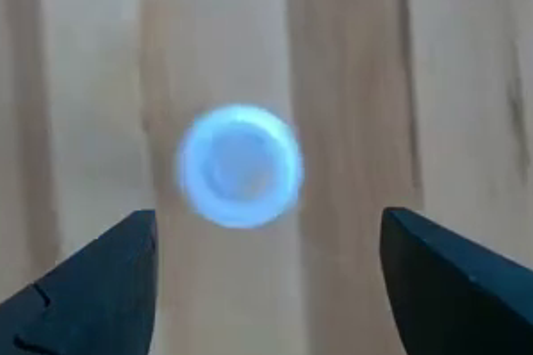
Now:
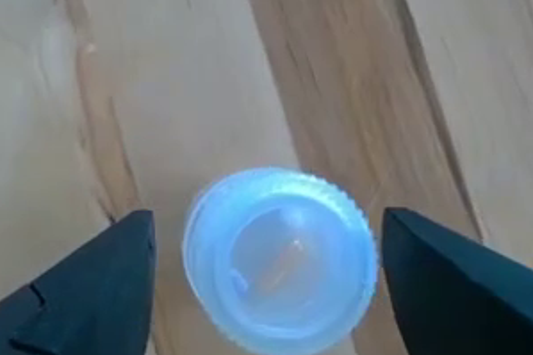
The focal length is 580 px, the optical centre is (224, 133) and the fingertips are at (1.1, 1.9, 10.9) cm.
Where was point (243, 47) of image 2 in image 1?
[271, 17]
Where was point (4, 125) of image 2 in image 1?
[85, 42]
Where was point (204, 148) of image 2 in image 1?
[224, 90]
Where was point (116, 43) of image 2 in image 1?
out of view
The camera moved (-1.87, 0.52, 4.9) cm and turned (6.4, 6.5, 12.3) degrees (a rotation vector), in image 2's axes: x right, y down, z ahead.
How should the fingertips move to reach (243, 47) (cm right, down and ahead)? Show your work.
Same point in image 1: (271, 17)
Lens distortion: small
With the camera's turn undone = (271, 17) rotated by (-6.4, -6.5, -12.3) degrees = (187, 83)
Parallax in x = 187 − 243 = -56 px
Pixels from centre = 187 − 224 = -37 px
Depth = (focal length × move right − pixels from centre × move ahead) ÷ parallax = (580 × (-1.87) − (-37) × 4.9) ÷ (-56) = (-1084.6 − (-181.3)) ÷ (-56) = -903.3 ÷ (-56) = 16.1 cm
Right of the camera = (x − centre x) × depth ÷ focal length = (243 − 224) × 16.1 ÷ 580 = 0.5 cm
Down from the camera = (y − centre y) × depth ÷ focal length = (47 − 133) × 16.1 ÷ 580 = -2.4 cm
Offset = (right, down, depth) − fingertips = (0.5, -2.4, 16.1) − (1.1, 1.9, 10.9) = (-0.6, -4.3, 5.2) cm
Between the fingers? no
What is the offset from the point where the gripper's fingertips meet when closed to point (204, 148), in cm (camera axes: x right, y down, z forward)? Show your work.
Same point in image 1: (224, 90)
Lens distortion: small
With the camera's turn undone = (224, 90) rotated by (-6.4, -6.5, -12.3) degrees = (156, 162)
Parallax in x = 156 − 204 = -48 px
Pixels from centre = 156 − 224 = -68 px
Depth = (focal length × move right − pixels from centre × move ahead) ÷ parallax = (580 × (-1.87) − (-68) × 4.9) ÷ (-48) = (-1084.6 − (-333.2)) ÷ (-48) = -751.4 ÷ (-48) = 15.7 cm
Right of the camera = (x − centre x) × depth ÷ focal length = (204 − 224) × 15.7 ÷ 580 = -0.5 cm
Down from the camera = (y − centre y) × depth ÷ focal length = (148 − 133) × 15.7 ÷ 580 = 0.4 cm
Offset = (right, down, depth) − fingertips = (-0.5, 0.4, 15.7) − (1.1, 1.9, 10.9) = (-1.6, -1.5, 4.8) cm
Between the fingers? no
